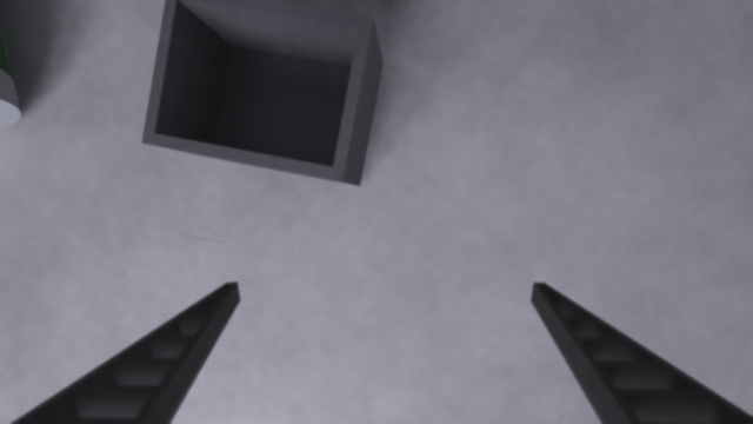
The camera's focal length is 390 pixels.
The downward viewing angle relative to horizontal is 85 deg.
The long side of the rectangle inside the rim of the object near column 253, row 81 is 6.7 cm.
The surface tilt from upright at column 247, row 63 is 90 deg.
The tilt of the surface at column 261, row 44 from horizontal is 90 deg.
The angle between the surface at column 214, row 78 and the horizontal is 90 deg.
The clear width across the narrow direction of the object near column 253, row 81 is 4.9 cm.
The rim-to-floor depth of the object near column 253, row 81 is 4.2 cm.
